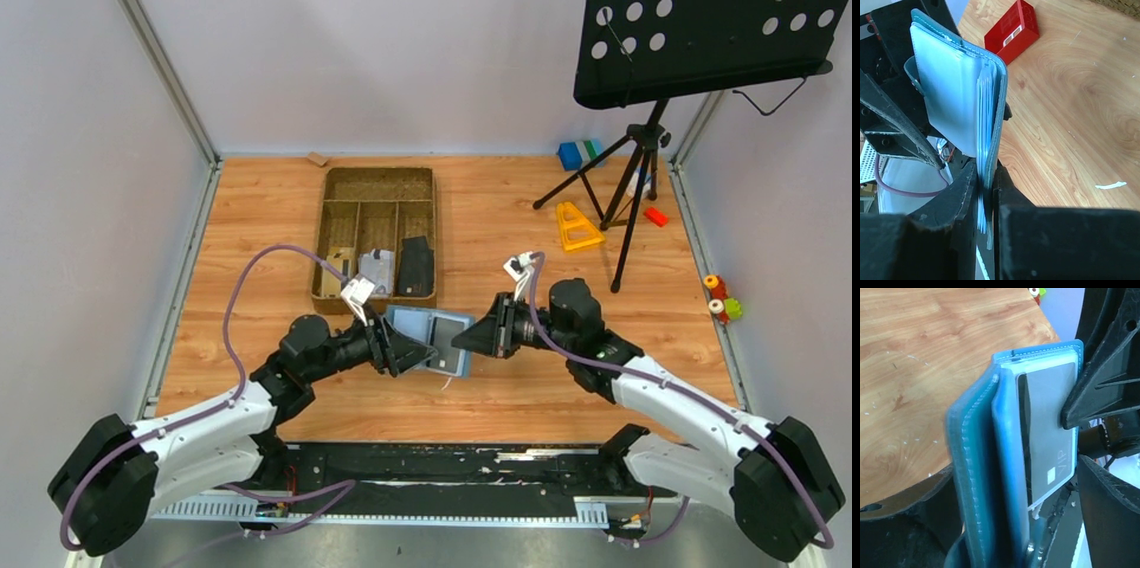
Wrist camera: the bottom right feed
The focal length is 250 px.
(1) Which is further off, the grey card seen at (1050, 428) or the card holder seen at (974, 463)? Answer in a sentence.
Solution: The grey card sits farther back.
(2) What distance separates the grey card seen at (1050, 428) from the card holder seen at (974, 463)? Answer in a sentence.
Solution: I get 0.105m.
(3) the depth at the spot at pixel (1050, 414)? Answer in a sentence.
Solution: Its depth is about 0.154m.
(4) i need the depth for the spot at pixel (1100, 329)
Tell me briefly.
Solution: Roughly 0.179m.
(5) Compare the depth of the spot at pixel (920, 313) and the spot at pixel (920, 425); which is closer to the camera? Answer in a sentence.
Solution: The spot at pixel (920, 425) sits closer.
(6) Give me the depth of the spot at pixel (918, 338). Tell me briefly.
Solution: Roughly 0.340m from the viewpoint.
